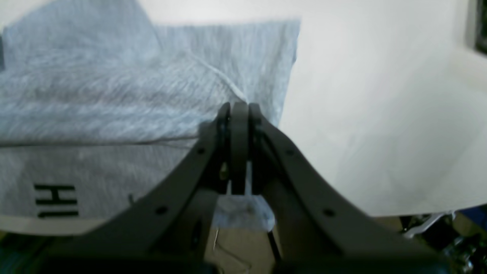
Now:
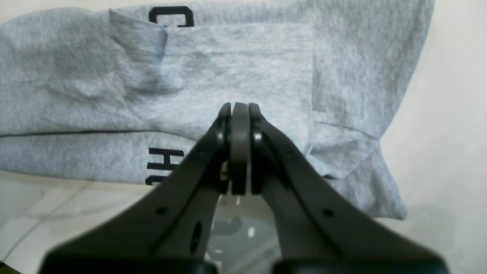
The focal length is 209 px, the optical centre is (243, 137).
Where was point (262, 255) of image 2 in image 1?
hidden
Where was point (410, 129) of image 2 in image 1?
[321, 33]
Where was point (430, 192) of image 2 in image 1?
[338, 96]
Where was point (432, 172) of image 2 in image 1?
[340, 77]
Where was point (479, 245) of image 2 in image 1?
[376, 139]
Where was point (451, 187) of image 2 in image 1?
[356, 90]
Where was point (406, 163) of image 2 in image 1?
[317, 69]
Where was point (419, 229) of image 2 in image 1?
[328, 130]
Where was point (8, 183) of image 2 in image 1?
out of view
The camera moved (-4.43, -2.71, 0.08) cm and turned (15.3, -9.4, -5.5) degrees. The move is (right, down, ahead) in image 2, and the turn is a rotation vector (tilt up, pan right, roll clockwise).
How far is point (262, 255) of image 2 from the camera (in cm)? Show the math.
Same point in image 1: hidden, so can't triangulate
Depth by eye ≈ 19.4 cm
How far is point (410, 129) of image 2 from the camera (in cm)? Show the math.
Same point in image 1: (321, 33)
Lens distortion: small
Corrected for the turn = (321, 33) rotated by (-15.3, 9.4, 5.5) degrees = (361, 100)
Shift in x = 361 - 410 = -49 px
Pixels from centre = 361 - 243 = 118 px
Depth = (focal length × move right - pixels from centre × move ahead) / shift = (209 × (-4.43) - 118 × 0.08) / (-49) = (-925.87 - 9.44) / (-49) = -935.31 / (-49) = 19.1 cm
